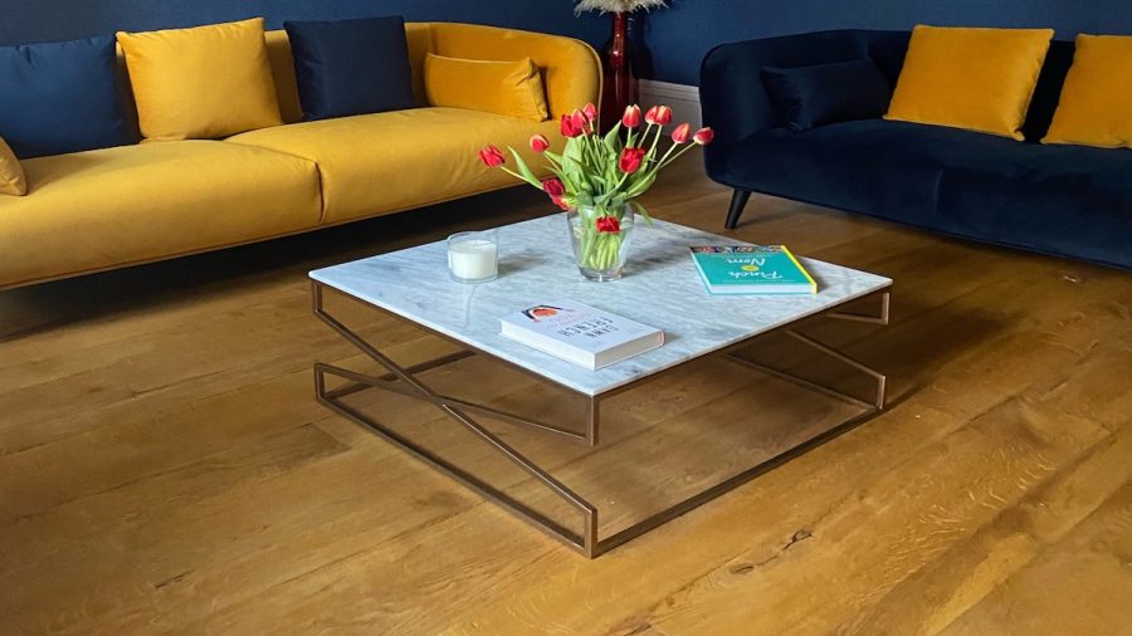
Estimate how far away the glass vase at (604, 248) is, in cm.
227.9
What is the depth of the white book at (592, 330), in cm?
194.5
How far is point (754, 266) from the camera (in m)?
2.32
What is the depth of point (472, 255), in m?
2.28
